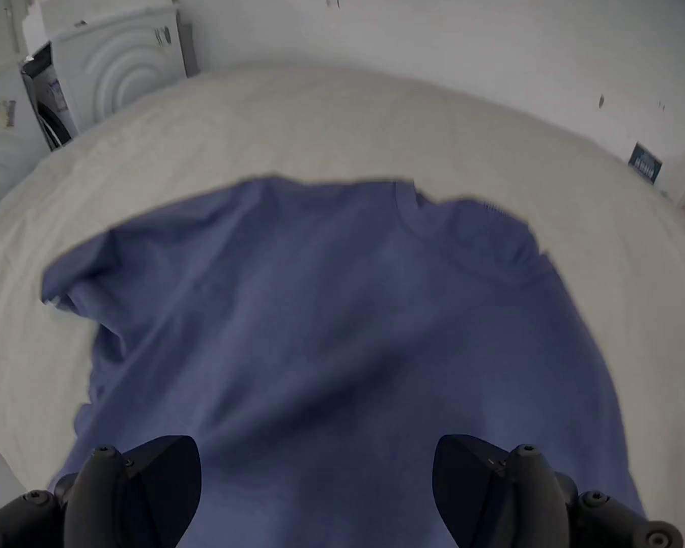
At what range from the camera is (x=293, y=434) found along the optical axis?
132mm

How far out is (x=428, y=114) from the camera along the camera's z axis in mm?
469

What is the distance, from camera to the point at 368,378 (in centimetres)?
15.6

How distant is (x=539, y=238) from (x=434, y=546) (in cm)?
27.9

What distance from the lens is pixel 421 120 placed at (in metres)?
0.431

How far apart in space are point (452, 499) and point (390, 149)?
351 millimetres

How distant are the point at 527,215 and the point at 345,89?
19.05 inches

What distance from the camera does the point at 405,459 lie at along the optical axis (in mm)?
128

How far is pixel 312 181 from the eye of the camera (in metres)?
0.276

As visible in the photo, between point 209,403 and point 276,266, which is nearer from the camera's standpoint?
point 209,403

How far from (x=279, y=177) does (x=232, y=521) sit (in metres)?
0.282

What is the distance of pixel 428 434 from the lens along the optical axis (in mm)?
137

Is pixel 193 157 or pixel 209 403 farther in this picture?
pixel 193 157

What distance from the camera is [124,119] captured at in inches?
19.07

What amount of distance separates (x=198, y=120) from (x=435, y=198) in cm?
40.7

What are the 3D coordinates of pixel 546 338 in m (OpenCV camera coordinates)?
(0.156, 0.044, 0.180)

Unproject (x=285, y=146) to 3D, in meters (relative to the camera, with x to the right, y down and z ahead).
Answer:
(-0.067, -0.158, 0.327)

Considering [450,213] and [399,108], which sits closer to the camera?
[450,213]

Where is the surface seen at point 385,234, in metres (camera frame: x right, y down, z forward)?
(0.035, -0.032, 0.229)

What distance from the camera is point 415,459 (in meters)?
0.127

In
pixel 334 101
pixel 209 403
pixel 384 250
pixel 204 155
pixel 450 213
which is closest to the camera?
pixel 209 403

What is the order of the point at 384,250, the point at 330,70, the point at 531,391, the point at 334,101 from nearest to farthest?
the point at 531,391
the point at 384,250
the point at 334,101
the point at 330,70

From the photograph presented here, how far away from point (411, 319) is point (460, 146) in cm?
30.9
